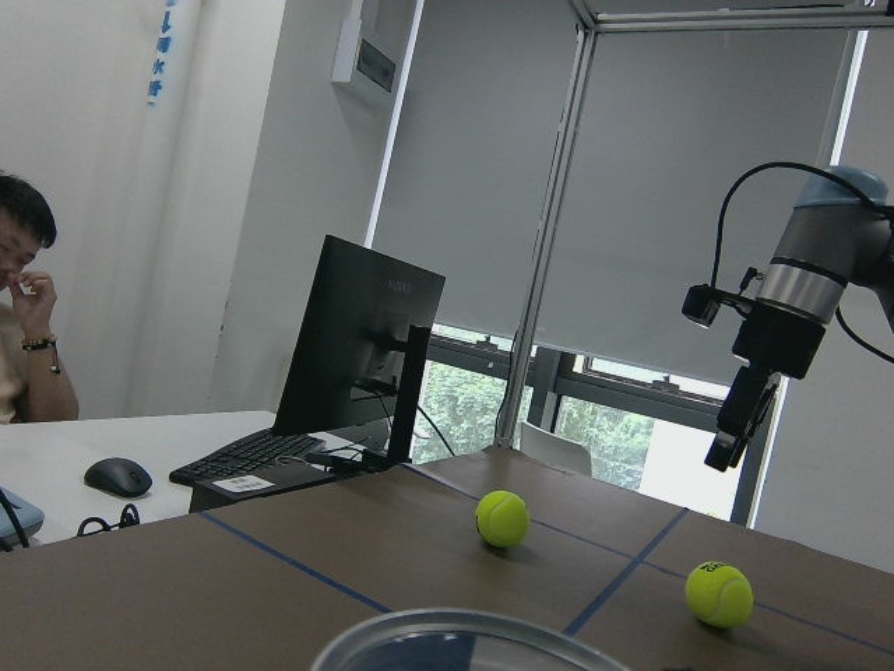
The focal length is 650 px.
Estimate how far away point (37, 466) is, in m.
0.99
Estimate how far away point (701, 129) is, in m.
2.32
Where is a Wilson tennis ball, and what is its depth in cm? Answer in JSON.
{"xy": [500, 513], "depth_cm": 78.6}
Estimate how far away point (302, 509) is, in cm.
79.2
